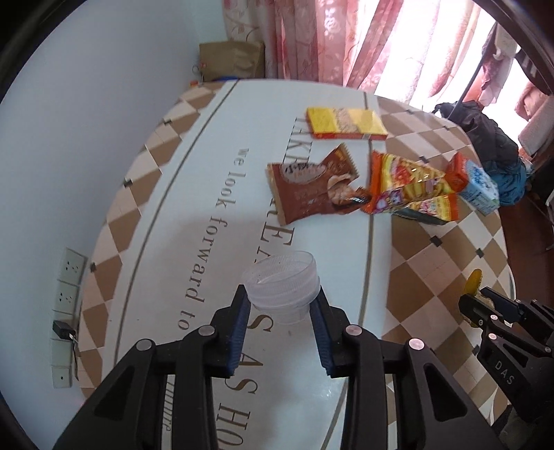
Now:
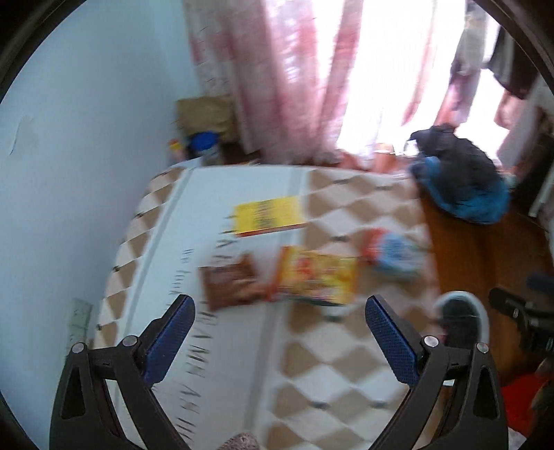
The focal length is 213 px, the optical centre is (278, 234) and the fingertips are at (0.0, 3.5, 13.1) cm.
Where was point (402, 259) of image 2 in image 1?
[488, 187]
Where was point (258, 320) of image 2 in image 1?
[357, 234]
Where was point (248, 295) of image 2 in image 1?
[347, 198]
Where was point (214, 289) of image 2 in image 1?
[293, 190]
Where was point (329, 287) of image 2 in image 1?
[434, 200]
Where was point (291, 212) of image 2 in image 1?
[374, 122]
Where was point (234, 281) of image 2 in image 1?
[328, 178]
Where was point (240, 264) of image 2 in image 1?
[336, 156]
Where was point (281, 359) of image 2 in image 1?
[389, 286]
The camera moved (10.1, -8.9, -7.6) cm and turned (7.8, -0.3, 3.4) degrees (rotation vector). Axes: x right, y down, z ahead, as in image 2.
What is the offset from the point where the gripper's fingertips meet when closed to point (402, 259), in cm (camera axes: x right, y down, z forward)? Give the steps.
Match in image 1: (488, 187)
Lens distortion: too large to triangulate
Depth ≈ 25.5 cm
Right of the camera ≈ 17.0 cm
Down from the camera ≈ 3.3 cm
From the fingertips = (right, down, depth) - fingertips = (17.0, 3.3, 25.5) - (0.0, 3.5, 13.1) = (17.0, -0.2, 12.4) cm
Between the fingers? no
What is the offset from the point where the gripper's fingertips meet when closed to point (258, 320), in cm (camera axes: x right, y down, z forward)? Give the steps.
Match in image 1: (357, 234)
Lens distortion: small
With the camera's turn undone = (357, 234) rotated by (-7.8, 0.3, -3.4) degrees = (360, 258)
Shift in x = 360 - 258 = 102 px
Pixels from centre = 360 - 278 = 82 px
Depth = (focal length × move right - pixels from centre × move ahead) / shift = (213 × 10.1 - 82 × (-7.6)) / 102 = (2151.3 - (-623.2)) / 102 = 2774.5 / 102 = 27.2 cm
Right of the camera ≈ -2.8 cm
Down from the camera ≈ 11.7 cm
From the fingertips = (right, down, depth) - fingertips = (-2.8, 11.7, 27.2) - (0.0, 3.5, 13.1) = (-2.8, 8.2, 14.1) cm
Between the fingers? no
